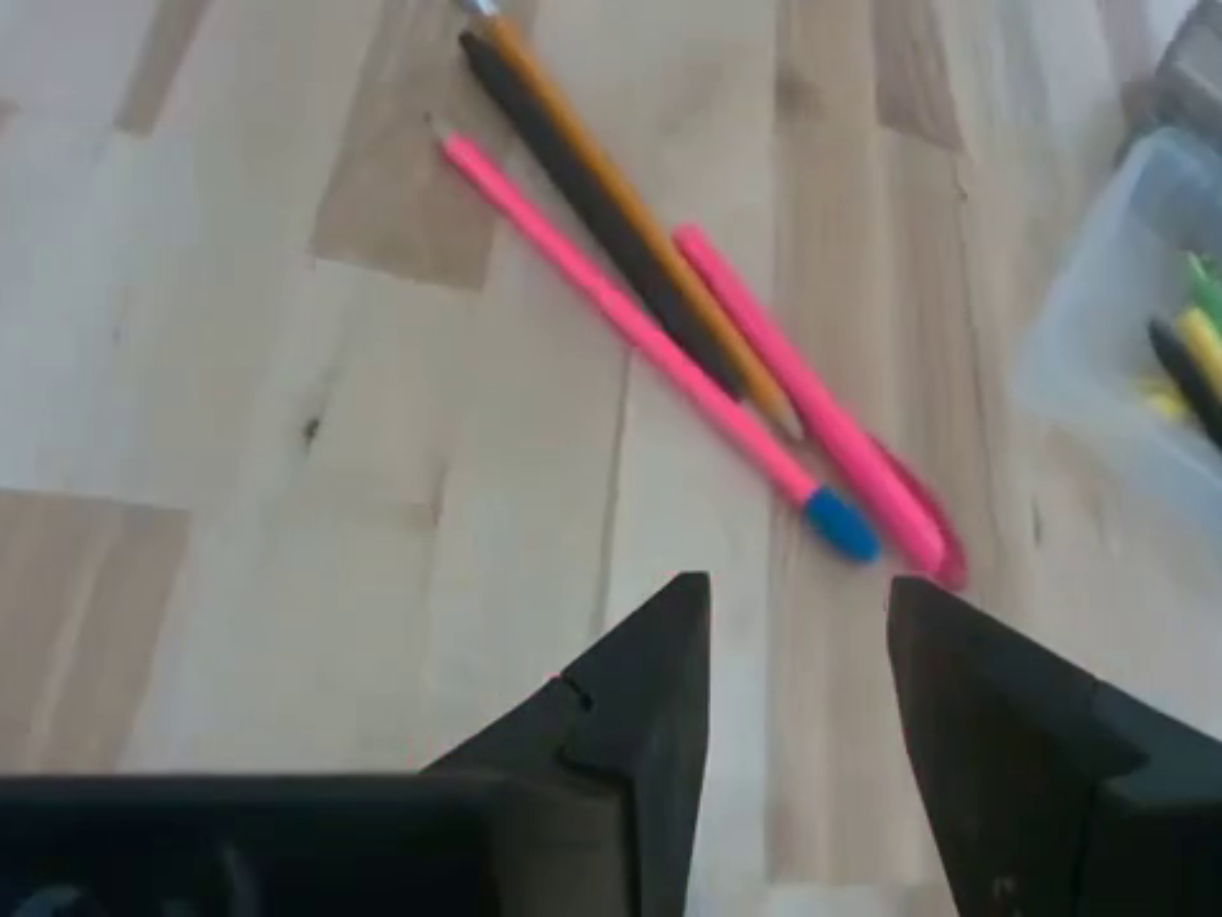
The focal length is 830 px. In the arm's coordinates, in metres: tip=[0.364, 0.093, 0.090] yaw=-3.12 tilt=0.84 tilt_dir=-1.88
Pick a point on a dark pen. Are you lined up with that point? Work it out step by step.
Dark pen: at (670, 322)
Where the gripper would land, going straight down: (621, 710)
Offset right in the image ~ 0.007 m
Offset up in the image ~ 0.110 m
Image right, in the arm's axes = (cos(yaw), sin(yaw)) = (cos(-3.12), sin(-3.12)) = (-1.000, -0.022)
Image up, in the arm's axes = (-sin(yaw), cos(yaw)) = (0.022, -1.000)
Move = offset right * image right + offset up * image up = 0.007 * (-1.000, -0.022) + 0.110 * (0.022, -1.000) = (-0.005, -0.110) m
Goal = tip + move = (0.364, 0.093) + (-0.005, -0.110) = (0.359, -0.017) m
Length of the move = sqrt((-0.005)**2 + (-0.110)**2) = 0.110 m
Lined up (within 0.02 m)? 0.110 >= 0.02, so no
